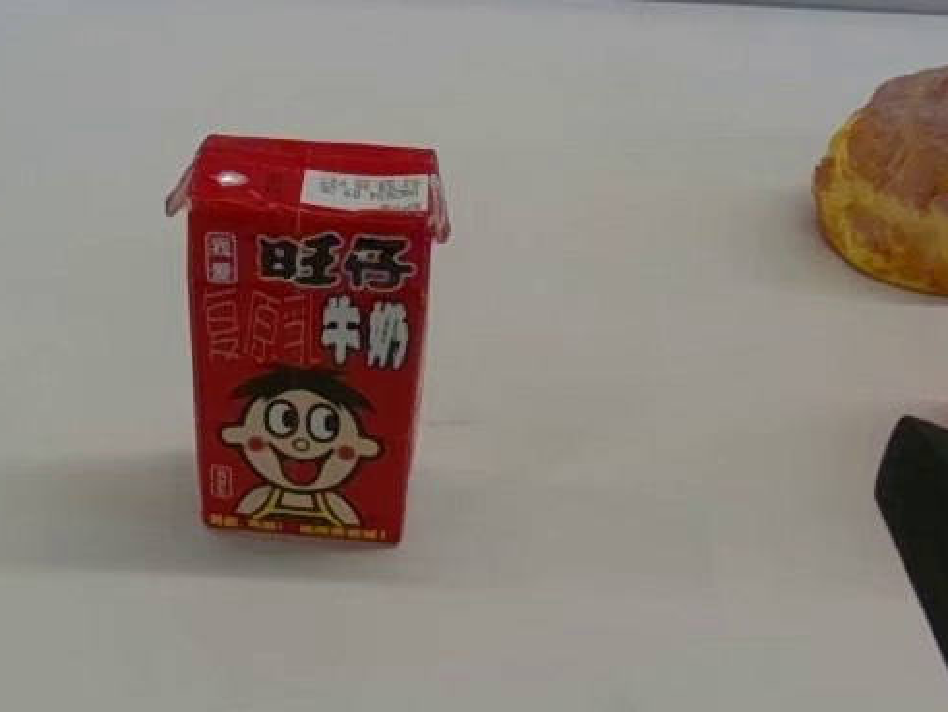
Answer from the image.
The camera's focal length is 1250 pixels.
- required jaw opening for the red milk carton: 49 mm
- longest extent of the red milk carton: 88 mm
